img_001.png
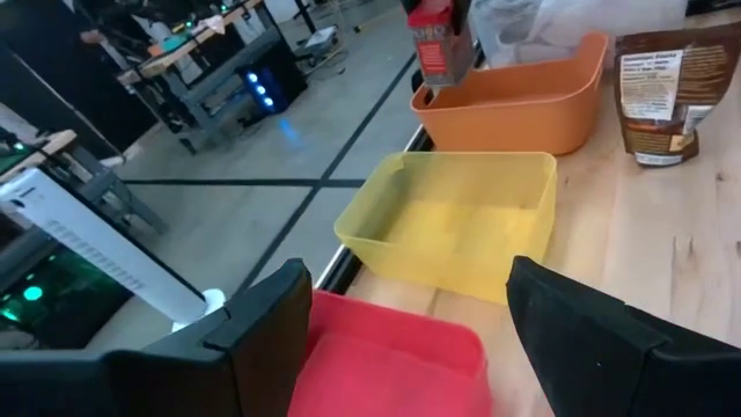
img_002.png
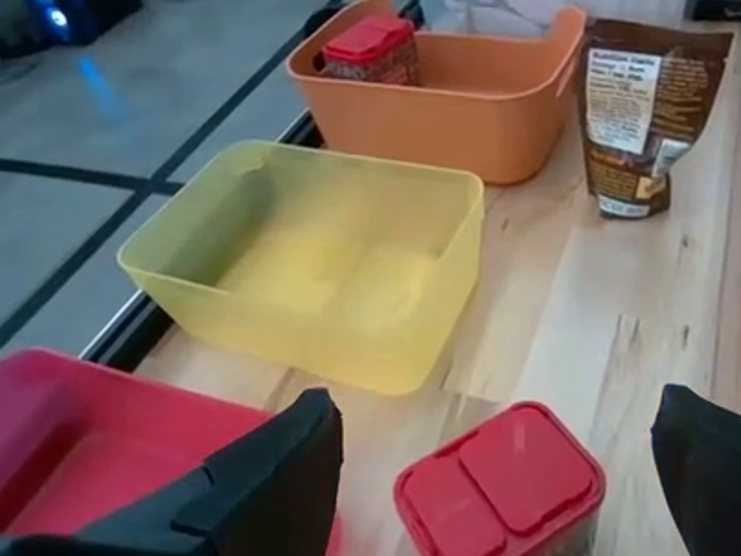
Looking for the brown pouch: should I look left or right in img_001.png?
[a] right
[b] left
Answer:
a
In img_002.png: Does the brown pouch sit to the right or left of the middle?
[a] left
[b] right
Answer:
b
